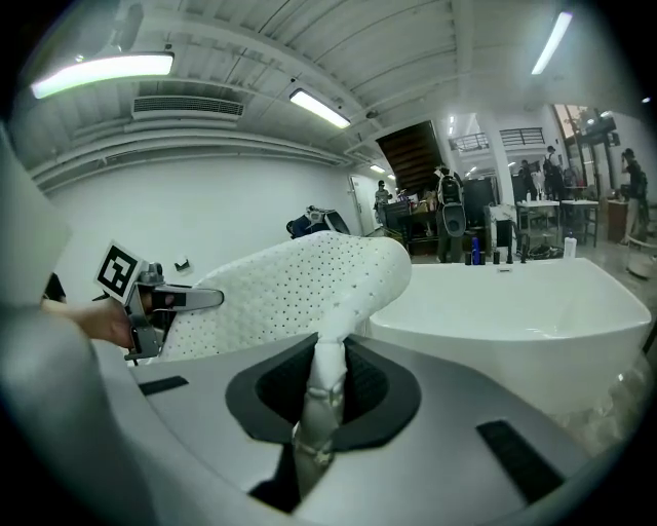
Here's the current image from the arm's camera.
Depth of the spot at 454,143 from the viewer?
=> about 2.72 m
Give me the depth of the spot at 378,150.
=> about 3.58 m
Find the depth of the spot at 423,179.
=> about 3.53 m
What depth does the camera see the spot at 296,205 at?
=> about 2.87 m
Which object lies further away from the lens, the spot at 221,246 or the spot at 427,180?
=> the spot at 427,180
